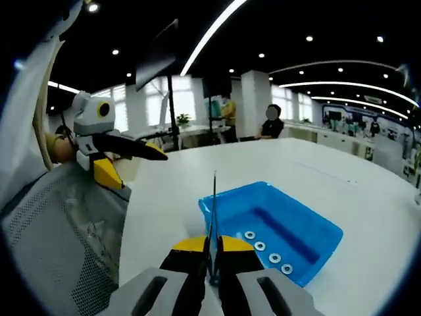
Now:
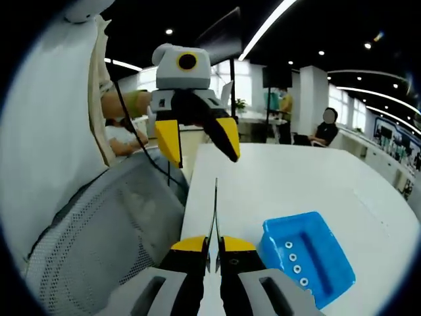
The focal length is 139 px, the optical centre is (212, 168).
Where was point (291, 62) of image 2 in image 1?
[231, 70]
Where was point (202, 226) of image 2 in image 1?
[143, 224]
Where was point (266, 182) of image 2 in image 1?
[208, 174]
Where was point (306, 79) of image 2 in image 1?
[248, 83]
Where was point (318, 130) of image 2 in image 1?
[263, 128]
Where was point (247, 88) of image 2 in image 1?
[190, 102]
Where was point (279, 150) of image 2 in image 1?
[223, 148]
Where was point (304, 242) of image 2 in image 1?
[261, 217]
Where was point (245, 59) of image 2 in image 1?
[187, 74]
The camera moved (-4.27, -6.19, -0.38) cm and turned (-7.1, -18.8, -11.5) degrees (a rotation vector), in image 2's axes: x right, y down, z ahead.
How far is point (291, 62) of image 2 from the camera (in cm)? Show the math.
In image 1: (231, 70)
Lens distortion: too large to triangulate
Estimated depth ≈ 280.1 cm
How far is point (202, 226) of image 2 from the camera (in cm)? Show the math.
In image 1: (143, 224)
Lens distortion: too large to triangulate
Estimated depth ≈ 25.9 cm
